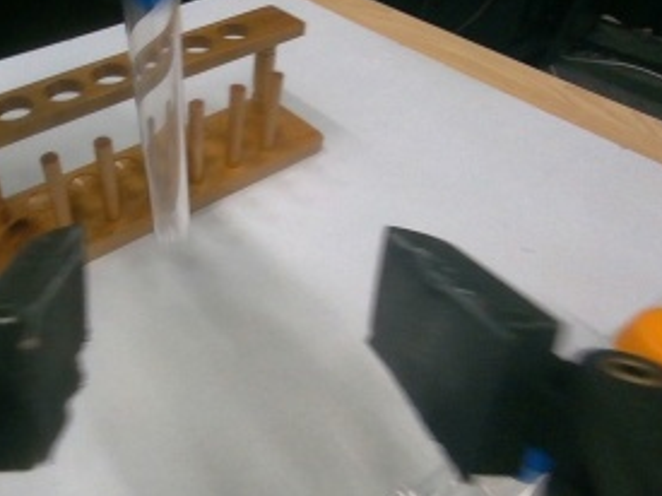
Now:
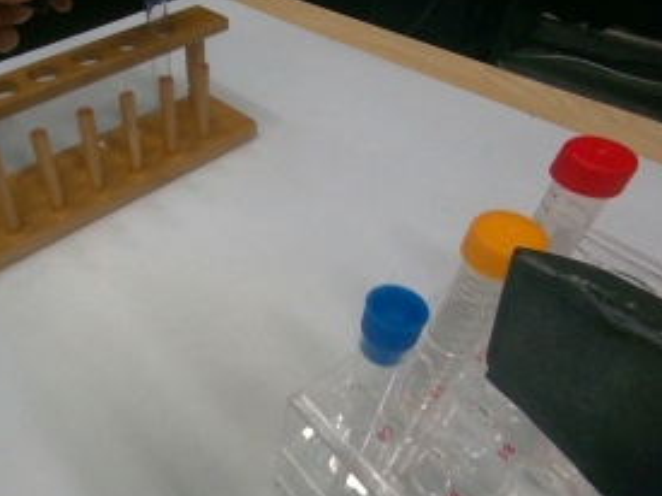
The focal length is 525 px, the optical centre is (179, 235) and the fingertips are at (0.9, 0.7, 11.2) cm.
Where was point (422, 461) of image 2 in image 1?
out of view
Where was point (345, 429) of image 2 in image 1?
out of view
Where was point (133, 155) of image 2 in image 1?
[195, 165]
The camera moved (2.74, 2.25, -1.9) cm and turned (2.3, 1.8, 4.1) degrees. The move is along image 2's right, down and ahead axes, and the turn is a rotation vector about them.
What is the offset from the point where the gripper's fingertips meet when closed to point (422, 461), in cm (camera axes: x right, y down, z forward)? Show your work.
Same point in image 1: out of view, so can't triangulate
Depth by eye: about 15.8 cm
Right of the camera = (x - centre x) * depth / focal length = (422 - 179) * 15.8 / 525 = 7.3 cm
Down from the camera = (y - centre y) * depth / focal length = (461 - 235) * 15.8 / 525 = 6.8 cm
Offset = (right, down, depth) - fingertips = (7.3, 6.8, 15.8) - (0.9, 0.7, 11.2) = (6.4, 6.1, 4.6) cm
Would closing now pinch that exact spot? no
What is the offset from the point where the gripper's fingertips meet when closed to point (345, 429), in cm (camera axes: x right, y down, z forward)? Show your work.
Same point in image 1: out of view, so can't triangulate
Depth by eye: about 16.5 cm
Right of the camera = (x - centre x) * depth / focal length = (345 - 179) * 16.5 / 525 = 5.2 cm
Down from the camera = (y - centre y) * depth / focal length = (429 - 235) * 16.5 / 525 = 6.1 cm
Offset = (right, down, depth) - fingertips = (5.2, 6.1, 16.5) - (0.9, 0.7, 11.2) = (4.3, 5.4, 5.3) cm
Would closing now pinch that exact spot? no
